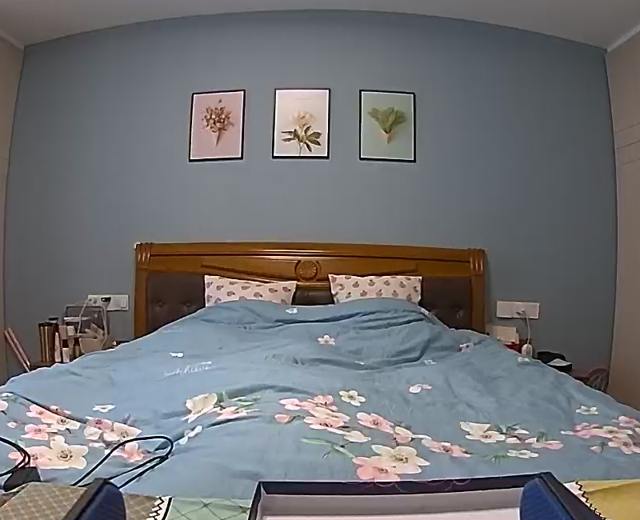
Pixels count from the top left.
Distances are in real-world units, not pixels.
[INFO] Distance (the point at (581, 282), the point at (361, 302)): 1.35 metres
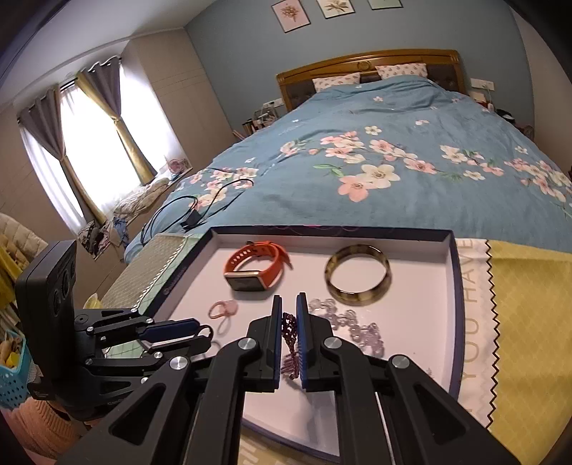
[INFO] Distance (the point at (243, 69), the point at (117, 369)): 2.82 metres
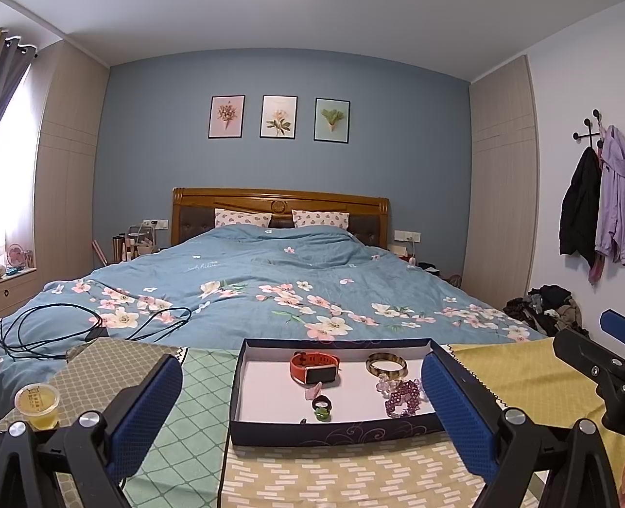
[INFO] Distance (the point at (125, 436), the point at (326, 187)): 2.53 metres
